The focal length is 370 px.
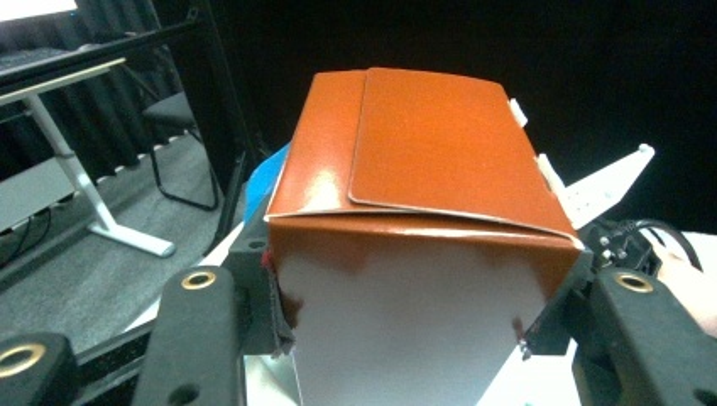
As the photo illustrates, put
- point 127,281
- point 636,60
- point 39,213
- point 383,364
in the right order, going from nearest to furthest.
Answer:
point 383,364
point 636,60
point 127,281
point 39,213

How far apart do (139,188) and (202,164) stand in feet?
1.110

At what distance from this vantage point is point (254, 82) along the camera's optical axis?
133.9 cm

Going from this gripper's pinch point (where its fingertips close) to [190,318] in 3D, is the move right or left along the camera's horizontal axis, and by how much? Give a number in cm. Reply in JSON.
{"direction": "left", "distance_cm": 3.8}

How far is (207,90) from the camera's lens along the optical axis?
1.314m

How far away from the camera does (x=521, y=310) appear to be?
0.075 m

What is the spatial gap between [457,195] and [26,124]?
2150 millimetres

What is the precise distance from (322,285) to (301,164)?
25 millimetres

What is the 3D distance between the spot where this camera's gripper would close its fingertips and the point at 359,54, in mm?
1046

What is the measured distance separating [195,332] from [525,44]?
94.5cm

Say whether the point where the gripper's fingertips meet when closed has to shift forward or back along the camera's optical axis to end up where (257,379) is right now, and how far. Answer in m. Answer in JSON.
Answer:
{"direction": "forward", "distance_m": 0.151}

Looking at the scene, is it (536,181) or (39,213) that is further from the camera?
(39,213)

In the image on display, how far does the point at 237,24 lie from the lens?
122.0cm

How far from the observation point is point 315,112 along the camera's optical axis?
9.2 cm

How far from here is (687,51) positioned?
699 mm

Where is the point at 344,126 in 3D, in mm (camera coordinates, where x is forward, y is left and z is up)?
(87, 3, 18)

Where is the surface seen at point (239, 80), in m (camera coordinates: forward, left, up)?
(1.314, 0.428, 0.442)

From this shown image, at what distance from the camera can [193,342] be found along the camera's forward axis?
0.056m

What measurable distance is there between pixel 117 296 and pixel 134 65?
0.881m

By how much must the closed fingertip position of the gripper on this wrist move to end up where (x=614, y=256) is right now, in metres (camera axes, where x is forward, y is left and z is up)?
(0.174, -0.192, -0.034)

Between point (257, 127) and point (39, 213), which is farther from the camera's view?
point (39, 213)

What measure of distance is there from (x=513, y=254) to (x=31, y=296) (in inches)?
71.60

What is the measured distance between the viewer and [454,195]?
0.225ft

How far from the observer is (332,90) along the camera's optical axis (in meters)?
0.103

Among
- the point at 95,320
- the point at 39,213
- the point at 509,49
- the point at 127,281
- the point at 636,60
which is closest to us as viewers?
the point at 636,60

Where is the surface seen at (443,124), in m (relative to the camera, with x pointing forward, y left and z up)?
(0.089, -0.021, 0.019)

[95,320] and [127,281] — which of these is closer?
[95,320]
